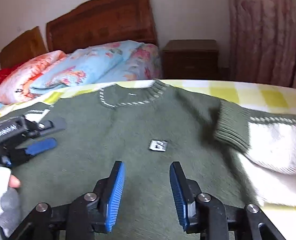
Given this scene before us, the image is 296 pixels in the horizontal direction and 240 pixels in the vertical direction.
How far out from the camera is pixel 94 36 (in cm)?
150.8

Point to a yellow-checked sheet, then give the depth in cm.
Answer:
[282,96], 25.0 cm

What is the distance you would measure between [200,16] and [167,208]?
61.70 inches

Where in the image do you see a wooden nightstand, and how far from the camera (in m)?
(191,59), 1.236 m

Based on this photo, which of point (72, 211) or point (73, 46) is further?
point (73, 46)

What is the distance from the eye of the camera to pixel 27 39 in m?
1.694

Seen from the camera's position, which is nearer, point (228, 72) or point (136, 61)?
point (136, 61)

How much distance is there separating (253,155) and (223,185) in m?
0.066

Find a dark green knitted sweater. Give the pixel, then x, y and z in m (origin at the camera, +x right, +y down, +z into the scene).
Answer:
[134,123], at (-0.020, 0.006, 0.249)

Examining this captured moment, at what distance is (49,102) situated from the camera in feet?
1.335

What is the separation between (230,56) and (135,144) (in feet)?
4.586

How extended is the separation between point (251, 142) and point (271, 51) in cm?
53.2

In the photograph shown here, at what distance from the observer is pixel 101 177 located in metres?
0.183

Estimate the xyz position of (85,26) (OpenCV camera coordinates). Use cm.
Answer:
(-66.6, -101.3, 146.7)

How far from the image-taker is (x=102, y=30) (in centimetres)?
145.5

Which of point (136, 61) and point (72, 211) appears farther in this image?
point (136, 61)

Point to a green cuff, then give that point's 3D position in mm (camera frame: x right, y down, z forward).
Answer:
(231, 129), at (106, 11, 190)

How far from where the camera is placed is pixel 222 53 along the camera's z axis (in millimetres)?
1398

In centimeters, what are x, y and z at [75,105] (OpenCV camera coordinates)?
(-15.6, -3.0, 32.8)

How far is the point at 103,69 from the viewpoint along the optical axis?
3.217ft

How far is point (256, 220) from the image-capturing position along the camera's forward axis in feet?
0.172

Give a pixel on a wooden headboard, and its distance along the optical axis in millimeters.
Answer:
[105,19], 1388 millimeters
